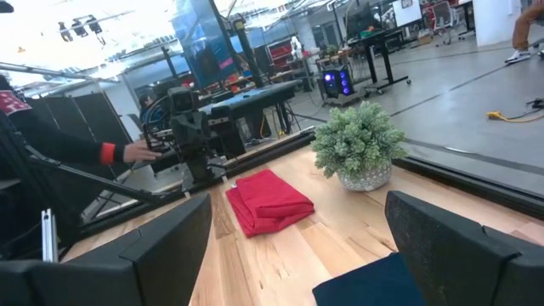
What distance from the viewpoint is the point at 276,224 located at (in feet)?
1.51

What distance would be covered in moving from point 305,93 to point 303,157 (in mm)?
4124

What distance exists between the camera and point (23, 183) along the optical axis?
643 millimetres

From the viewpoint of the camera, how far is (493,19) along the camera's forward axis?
4199mm

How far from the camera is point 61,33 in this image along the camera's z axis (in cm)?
406.2

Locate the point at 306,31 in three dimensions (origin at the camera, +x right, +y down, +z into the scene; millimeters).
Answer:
(554, -2005, 4507)

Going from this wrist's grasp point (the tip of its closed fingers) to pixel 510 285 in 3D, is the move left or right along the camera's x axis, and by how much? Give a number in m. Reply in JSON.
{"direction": "right", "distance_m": 0.039}

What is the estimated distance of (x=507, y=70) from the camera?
3506 millimetres

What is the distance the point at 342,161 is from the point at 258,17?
450.2 centimetres

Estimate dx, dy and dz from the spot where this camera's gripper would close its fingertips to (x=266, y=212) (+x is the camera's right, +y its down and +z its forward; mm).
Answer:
(-21, 81, 360)

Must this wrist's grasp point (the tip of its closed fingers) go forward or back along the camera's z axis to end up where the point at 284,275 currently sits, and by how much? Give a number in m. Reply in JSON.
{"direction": "forward", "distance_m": 0.247}

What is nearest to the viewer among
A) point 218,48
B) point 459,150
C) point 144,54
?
point 218,48

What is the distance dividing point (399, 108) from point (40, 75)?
5.11 m

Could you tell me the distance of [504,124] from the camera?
89.19 inches

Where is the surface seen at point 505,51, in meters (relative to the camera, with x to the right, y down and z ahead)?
(3.450, -1.523, 4.048)

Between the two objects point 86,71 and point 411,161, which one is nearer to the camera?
point 411,161

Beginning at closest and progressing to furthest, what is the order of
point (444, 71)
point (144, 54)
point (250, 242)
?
point (250, 242)
point (444, 71)
point (144, 54)

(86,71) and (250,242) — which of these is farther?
(86,71)

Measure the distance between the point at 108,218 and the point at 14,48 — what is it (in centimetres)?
483.5

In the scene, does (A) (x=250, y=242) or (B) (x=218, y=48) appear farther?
(B) (x=218, y=48)

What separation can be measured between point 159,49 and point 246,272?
189.60 inches

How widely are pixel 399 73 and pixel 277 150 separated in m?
4.60

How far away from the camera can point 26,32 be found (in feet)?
12.84

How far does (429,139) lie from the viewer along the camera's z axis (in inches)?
96.78

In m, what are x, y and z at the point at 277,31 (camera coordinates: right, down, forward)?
(0.079, -1.988, 4.441)

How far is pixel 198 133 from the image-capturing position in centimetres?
53.1

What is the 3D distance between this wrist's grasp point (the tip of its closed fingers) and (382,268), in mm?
242
